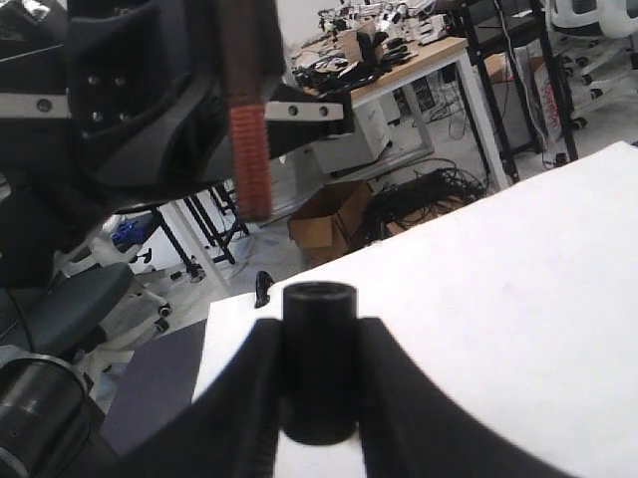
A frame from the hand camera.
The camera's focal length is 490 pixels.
- Depth estimate for the black sleeve located at (319, 363), please.
(1) 0.36 meters (2) 0.24 meters (3) 0.16 meters (4) 0.10 meters
- 4
- In the actual world, point (371, 198) is how far from the black sleeve located at (319, 363)?
(1) 2.10 meters (2) 1.25 meters (3) 3.52 meters
- 1
- What's the 3D distance point (197, 316) to point (515, 49)?
(1) 1.87 meters (2) 0.96 meters (3) 0.49 meters (4) 3.65 meters
- 1
- Distance from point (384, 304) to point (512, 48)?
(1) 1.80 meters (2) 0.45 meters (3) 0.90 meters (4) 3.59 meters
- 1
